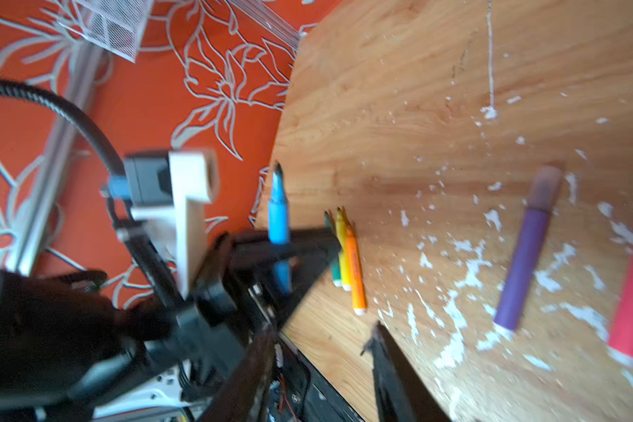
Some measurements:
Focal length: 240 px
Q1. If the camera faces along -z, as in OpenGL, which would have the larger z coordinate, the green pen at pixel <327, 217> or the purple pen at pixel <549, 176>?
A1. The purple pen

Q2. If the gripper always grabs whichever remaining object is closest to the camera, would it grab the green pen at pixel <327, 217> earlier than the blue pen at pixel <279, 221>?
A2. No

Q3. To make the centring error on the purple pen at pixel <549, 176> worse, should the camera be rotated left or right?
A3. Left

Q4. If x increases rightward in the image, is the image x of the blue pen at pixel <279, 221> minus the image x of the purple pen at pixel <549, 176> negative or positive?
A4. Negative

